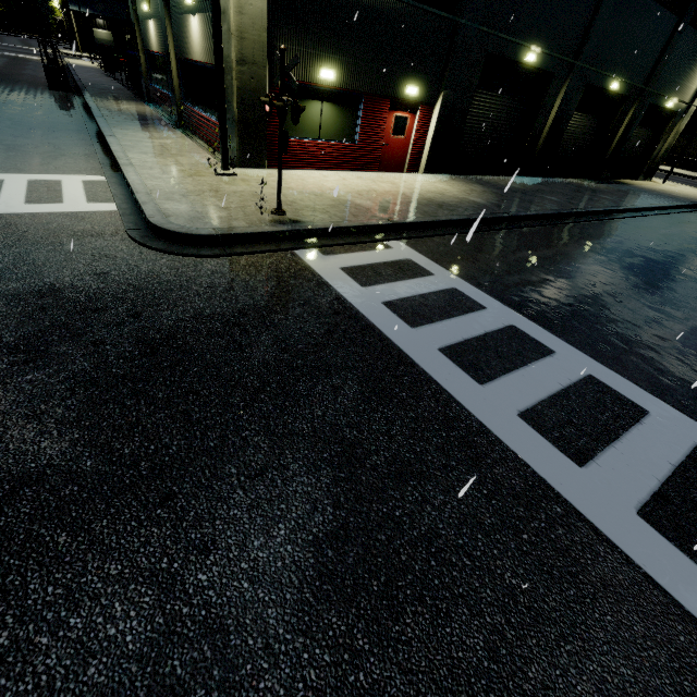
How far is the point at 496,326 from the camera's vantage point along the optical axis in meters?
5.95

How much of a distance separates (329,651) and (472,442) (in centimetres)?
234

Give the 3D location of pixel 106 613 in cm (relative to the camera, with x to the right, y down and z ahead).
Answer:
(-155, 170, 223)

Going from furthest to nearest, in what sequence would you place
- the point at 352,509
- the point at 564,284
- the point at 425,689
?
the point at 564,284
the point at 352,509
the point at 425,689

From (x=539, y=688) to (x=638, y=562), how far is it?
5.02ft

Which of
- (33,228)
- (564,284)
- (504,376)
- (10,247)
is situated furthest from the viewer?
(564,284)

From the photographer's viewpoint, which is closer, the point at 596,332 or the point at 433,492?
the point at 433,492

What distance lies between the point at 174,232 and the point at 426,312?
4816 mm

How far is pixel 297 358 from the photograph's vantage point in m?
4.50

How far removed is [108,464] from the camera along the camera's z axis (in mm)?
3016

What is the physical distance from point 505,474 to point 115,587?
11.2 ft

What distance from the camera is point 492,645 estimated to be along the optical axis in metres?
2.40

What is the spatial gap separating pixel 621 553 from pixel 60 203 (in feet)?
35.2

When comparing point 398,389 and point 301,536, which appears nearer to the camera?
point 301,536

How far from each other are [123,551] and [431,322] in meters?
4.77

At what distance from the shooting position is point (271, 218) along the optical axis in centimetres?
779

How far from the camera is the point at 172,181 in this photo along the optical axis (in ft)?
29.2

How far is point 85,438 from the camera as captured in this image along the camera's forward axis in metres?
3.18

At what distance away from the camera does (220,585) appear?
2441 millimetres

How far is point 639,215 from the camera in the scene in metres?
16.0

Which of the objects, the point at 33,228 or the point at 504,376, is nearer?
the point at 504,376

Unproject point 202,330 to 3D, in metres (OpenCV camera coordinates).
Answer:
(-1.97, -0.24, 4.68)

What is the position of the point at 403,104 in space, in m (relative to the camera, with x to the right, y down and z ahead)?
(2.07, -9.19, 13.09)
